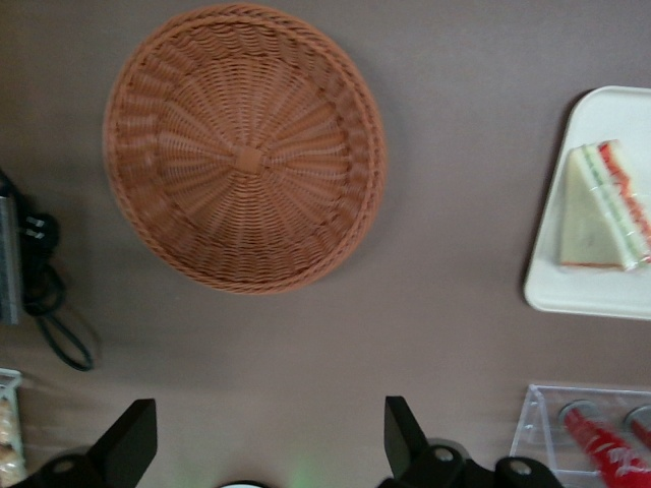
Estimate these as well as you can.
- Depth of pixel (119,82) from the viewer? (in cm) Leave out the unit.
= 38.6
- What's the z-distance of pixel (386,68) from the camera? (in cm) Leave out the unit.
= 42.4
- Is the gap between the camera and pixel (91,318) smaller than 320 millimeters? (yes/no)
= No.
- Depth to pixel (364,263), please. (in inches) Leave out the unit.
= 19.7
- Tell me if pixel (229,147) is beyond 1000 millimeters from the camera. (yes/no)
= No.
